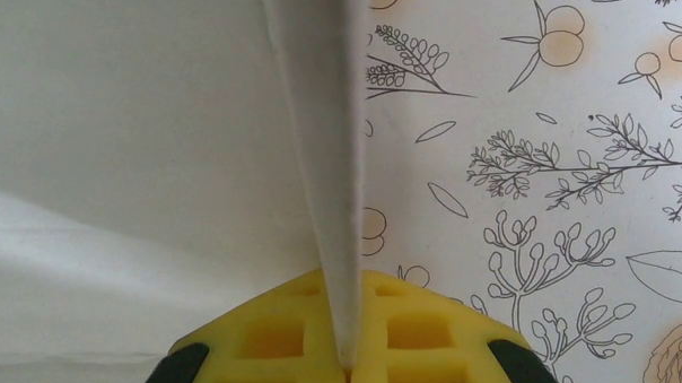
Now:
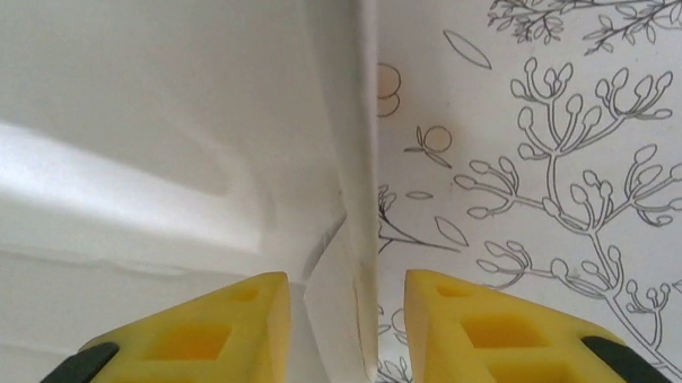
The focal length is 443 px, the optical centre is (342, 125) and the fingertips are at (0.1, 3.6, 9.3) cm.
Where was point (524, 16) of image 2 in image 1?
[497, 175]
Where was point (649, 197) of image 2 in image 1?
[597, 332]
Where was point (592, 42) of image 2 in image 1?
[552, 200]
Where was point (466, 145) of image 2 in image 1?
[443, 283]
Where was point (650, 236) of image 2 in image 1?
[597, 367]
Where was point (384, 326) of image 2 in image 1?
out of view
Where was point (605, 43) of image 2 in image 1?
[563, 201]
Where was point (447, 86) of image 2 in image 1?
[428, 231]
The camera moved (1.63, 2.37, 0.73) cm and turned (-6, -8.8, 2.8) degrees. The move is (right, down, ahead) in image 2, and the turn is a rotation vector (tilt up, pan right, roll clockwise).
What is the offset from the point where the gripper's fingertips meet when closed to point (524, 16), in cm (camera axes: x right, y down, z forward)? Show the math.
In image 1: (497, 175)
Lens distortion: small
Corrected for the turn = (497, 175) rotated by (6, 8.8, -2.8) degrees = (579, 120)
Parallax in y = 120 - 16 = 104 px
Pixels from centre = 120 - 125 = -5 px
Depth = (focal length × move down - pixels from centre × move ahead) / parallax = (443 × 2.37 - (-5) × 0.73) / 104 = (1049.91 - (-3.65)) / 104 = 1053.56 / 104 = 10.1 cm
Right of the camera = (x - centre x) × depth / focal length = (524 - 342) × 10.1 / 443 = 4.1 cm
Down from the camera = (y - centre y) × depth / focal length = (16 - 125) × 10.1 / 443 = -2.5 cm
From the fingertips = (right, down, depth) - fingertips = (4.1, -2.5, 10.1) - (0.1, 3.6, 9.3) = (4.0, -6.1, 0.8) cm
If I closed now, would that point be between the fingertips? no
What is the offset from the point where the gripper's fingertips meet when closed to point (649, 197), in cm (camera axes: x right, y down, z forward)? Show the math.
In image 1: (597, 332)
Lens distortion: small
Corrected for the turn = (597, 332) rotated by (6, 8.8, -2.8) degrees = (693, 282)
Parallax in y = 282 - 197 = 85 px
Pixels from centre = 282 - 125 = 157 px
Depth = (focal length × move down - pixels from centre × move ahead) / parallax = (443 × 2.37 - 157 × 0.73) / 85 = (1049.91 - 114.61) / 85 = 935.3 / 85 = 11.0 cm
Right of the camera ≈ 7.8 cm
Down from the camera ≈ 1.8 cm
From the fingertips = (right, down, depth) - fingertips = (7.8, 1.8, 11.0) - (0.1, 3.6, 9.3) = (7.7, -1.8, 1.7) cm
If I closed now, would that point be between the fingertips? no
